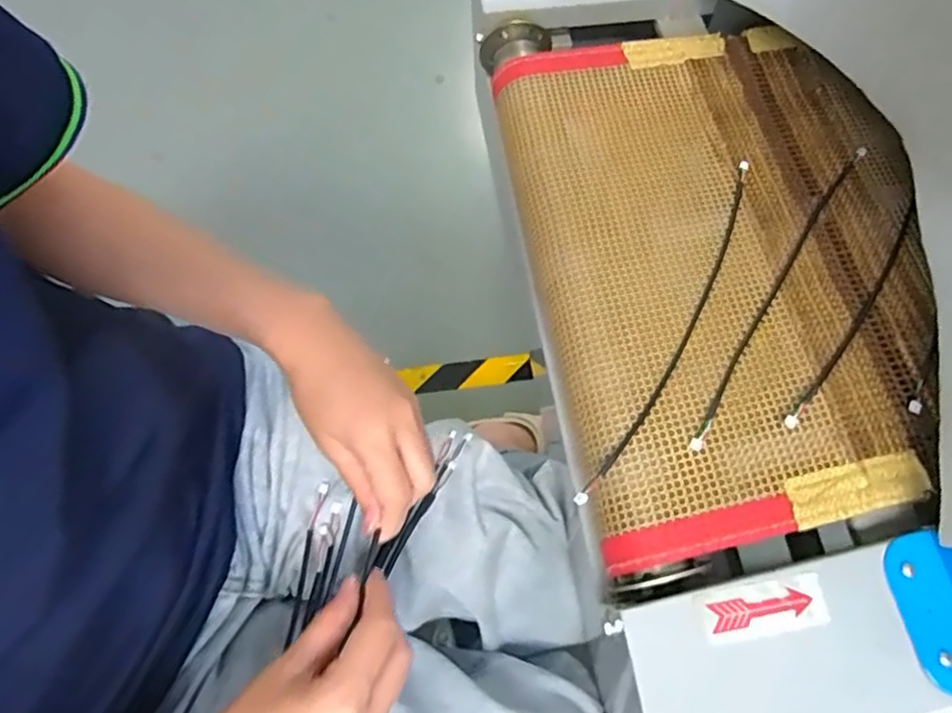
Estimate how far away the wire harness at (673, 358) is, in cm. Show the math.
Edge pixels: (749, 163), (582, 505)
True span: about 25.8 cm
Apparent span = sqrt((749 - 582)^2 + (505 - 163)^2) = 381 px
Focal length: about 620 px
Depth = focal length * true span / apparent span = 620 * 25.8 / 381 = 42.0 cm
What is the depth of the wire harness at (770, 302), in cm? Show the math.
Edge pixels: (858, 148), (689, 450)
True span: about 24.5 cm
Apparent span = sqrt((858 - 689)^2 + (450 - 148)^2) = 346 px
Depth = focal length * true span / apparent span = 620 * 24.5 / 346 = 43.9 cm
